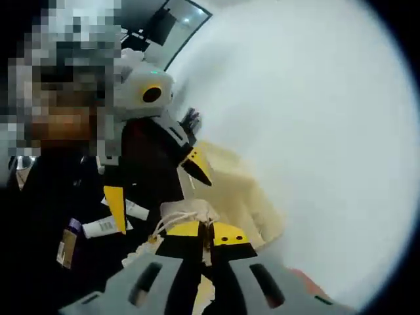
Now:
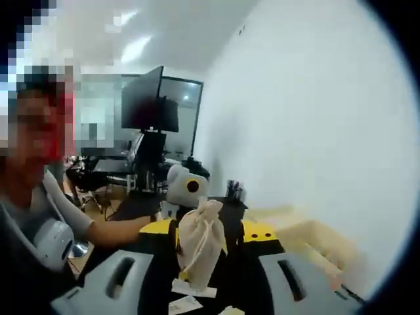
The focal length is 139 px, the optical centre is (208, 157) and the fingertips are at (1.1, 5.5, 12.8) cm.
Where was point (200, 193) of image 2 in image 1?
[160, 103]
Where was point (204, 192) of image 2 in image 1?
[164, 105]
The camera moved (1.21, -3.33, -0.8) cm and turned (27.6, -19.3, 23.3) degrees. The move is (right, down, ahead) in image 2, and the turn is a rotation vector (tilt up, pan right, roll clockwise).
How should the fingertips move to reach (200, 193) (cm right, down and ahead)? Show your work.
Match in image 1: (160, 103)
Lens distortion: too large to triangulate
Estimated depth ≈ 24.7 cm
Right of the camera = (x − centre x) × depth / focal length = (200 − 208) × 24.7 / 139 = -1.4 cm
Down from the camera = (y − centre y) × depth / focal length = (193 − 157) × 24.7 / 139 = 6.4 cm
From the fingertips = (right, down, depth) − fingertips = (-1.4, 6.4, 24.7) − (1.1, 5.5, 12.8) = (-2.5, 0.9, 11.9) cm
Would the fingertips close on that exact spot? no
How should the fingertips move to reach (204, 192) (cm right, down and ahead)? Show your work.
Match in image 1: (164, 105)
Lens distortion: too large to triangulate
Estimated depth ≈ 25.1 cm
Right of the camera ≈ -0.8 cm
Down from the camera ≈ 6.5 cm
From the fingertips = (right, down, depth) − fingertips = (-0.8, 6.5, 25.1) − (1.1, 5.5, 12.8) = (-1.9, 1.0, 12.3) cm
Would the fingertips close on that exact spot? no
